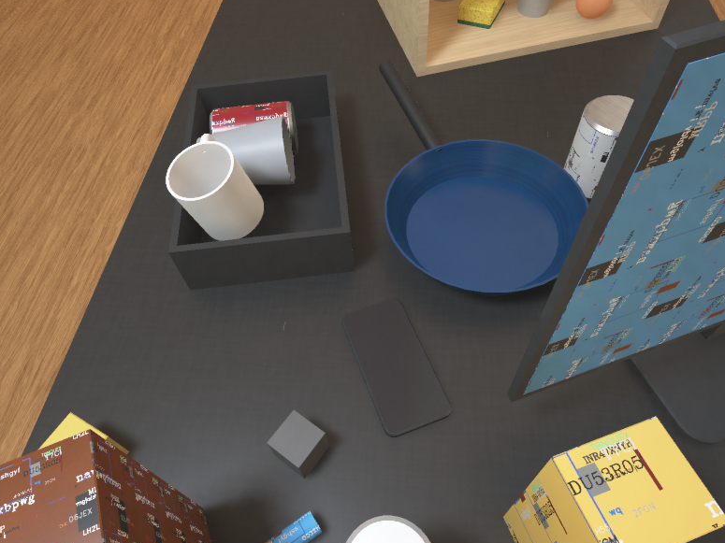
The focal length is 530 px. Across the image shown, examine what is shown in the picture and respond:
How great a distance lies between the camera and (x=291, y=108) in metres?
0.72

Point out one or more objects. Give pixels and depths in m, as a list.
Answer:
- cup (262, 150): 0.635 m
- sponge (481, 7): 0.881 m
- block (298, 444): 0.487 m
- ball (593, 2): 0.857 m

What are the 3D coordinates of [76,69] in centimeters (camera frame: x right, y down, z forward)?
(-131.1, -92.6, 242.1)

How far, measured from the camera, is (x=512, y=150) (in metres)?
0.69

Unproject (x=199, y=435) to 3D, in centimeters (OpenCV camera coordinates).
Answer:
(-16.4, 16.6, 53.6)

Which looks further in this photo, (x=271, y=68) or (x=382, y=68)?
(x=271, y=68)

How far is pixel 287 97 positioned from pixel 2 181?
177.4 centimetres

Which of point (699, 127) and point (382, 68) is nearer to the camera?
point (699, 127)

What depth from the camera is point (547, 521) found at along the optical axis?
0.37 meters

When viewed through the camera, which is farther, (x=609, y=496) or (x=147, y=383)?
(x=147, y=383)

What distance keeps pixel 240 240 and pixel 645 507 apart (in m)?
0.44

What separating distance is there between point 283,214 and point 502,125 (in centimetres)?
34.8

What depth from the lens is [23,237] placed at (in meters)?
1.84

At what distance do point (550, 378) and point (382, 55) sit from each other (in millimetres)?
653

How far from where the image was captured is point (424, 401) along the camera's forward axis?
1.757ft

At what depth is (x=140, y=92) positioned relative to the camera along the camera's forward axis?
2291 millimetres

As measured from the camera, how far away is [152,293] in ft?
2.10

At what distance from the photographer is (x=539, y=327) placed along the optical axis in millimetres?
361
